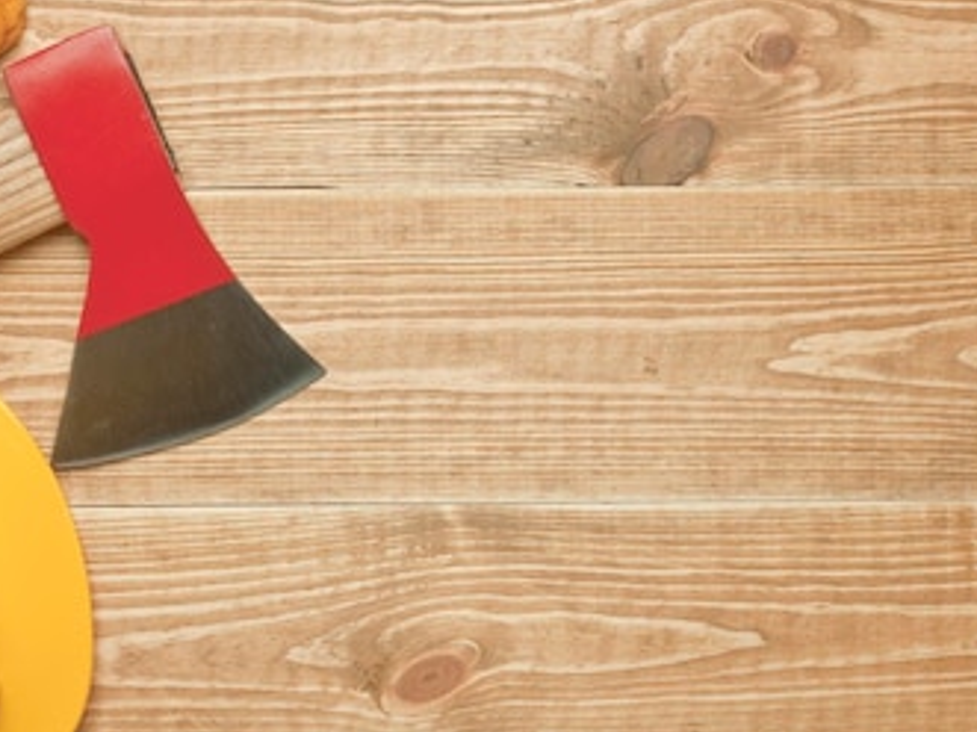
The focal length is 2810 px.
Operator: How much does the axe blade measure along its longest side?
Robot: 14.5cm.
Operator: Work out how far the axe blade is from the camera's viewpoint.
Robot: 97.9cm.
